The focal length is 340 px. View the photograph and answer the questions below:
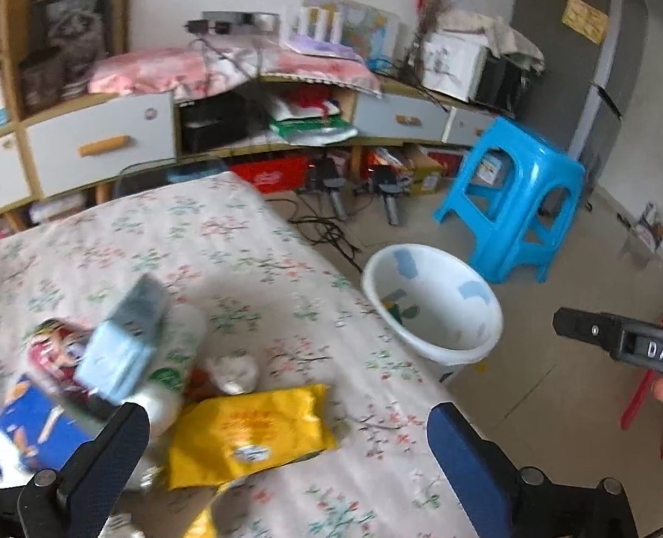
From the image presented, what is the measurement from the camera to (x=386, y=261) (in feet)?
1.407

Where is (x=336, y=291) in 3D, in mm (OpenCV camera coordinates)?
(5, 23, 342)

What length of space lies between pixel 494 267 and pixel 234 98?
854 mm

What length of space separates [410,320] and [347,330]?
0.227 metres

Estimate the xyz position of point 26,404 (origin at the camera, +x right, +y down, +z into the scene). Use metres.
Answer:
(-0.194, 0.082, 0.134)

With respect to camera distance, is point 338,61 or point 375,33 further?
point 375,33

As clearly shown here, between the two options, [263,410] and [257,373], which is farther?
[257,373]

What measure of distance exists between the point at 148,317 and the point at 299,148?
3.017ft

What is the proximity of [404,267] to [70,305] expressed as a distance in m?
0.410

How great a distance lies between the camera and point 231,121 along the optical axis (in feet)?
2.587

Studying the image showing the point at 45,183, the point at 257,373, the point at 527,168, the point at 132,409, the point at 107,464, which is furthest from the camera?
the point at 527,168

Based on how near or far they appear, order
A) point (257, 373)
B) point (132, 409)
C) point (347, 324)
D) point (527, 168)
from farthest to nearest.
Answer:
point (527, 168)
point (347, 324)
point (257, 373)
point (132, 409)

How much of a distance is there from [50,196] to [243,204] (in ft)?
1.915

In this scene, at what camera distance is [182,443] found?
17.8 centimetres

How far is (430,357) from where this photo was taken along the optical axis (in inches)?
12.71

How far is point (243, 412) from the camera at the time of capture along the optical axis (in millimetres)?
208

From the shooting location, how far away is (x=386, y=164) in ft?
3.620

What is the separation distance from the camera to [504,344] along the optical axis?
0.726 m

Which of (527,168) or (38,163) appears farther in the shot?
(527,168)

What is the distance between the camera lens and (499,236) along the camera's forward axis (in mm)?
889

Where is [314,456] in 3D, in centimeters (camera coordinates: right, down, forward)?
(-1.0, 13.2, 21.0)

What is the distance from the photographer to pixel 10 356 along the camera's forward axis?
0.193 metres

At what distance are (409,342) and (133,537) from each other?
11.56 inches
